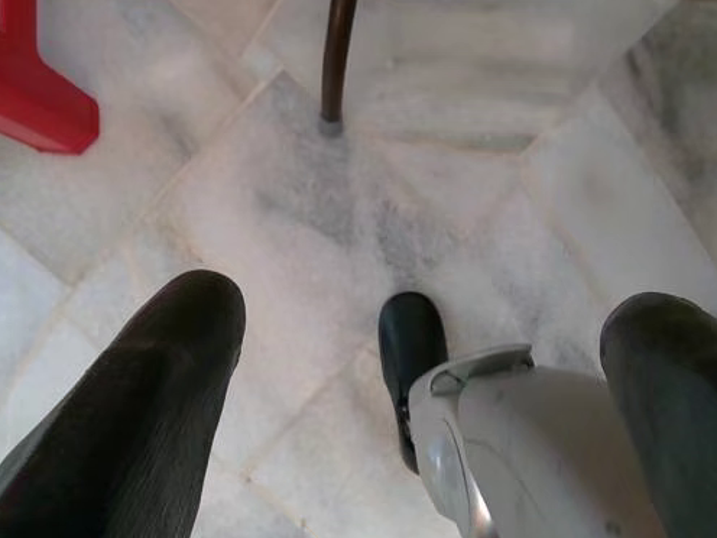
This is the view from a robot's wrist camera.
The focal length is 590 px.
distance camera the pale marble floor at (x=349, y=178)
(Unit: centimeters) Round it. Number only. 65
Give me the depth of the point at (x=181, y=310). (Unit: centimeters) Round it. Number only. 9
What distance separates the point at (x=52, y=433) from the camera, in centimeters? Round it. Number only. 6
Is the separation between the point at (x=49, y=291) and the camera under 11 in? no
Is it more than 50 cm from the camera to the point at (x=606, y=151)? yes
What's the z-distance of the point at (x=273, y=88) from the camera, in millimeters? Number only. 648
